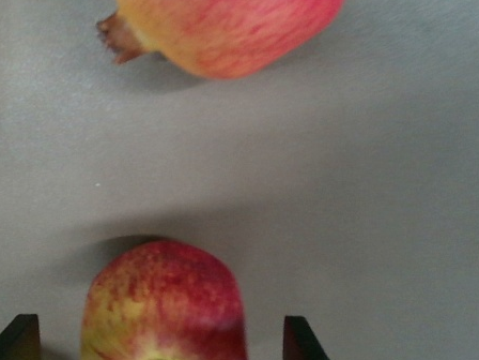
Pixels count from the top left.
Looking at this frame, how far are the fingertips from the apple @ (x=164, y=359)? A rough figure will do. 2 cm
